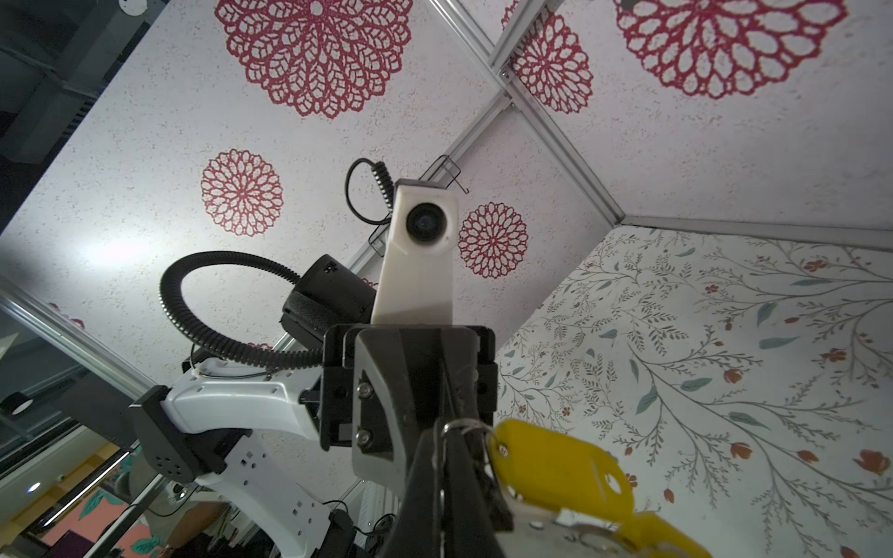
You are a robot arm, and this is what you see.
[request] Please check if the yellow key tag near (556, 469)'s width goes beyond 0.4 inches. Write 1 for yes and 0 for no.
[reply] 1
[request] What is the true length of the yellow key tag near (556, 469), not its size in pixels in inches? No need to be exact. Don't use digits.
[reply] two inches
